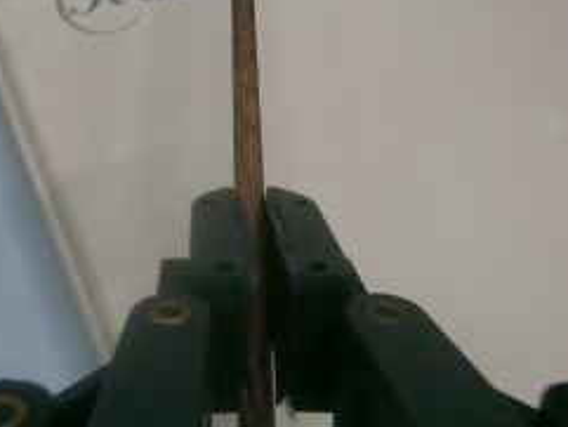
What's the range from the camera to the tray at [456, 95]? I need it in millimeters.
about 225 millimeters
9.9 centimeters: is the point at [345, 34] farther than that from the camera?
yes
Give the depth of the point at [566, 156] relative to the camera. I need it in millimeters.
about 239 millimeters
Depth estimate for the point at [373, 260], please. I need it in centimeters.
about 17.5 centimeters
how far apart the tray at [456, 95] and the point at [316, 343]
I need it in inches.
about 6.8 inches
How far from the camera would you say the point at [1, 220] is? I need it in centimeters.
about 12.9 centimeters
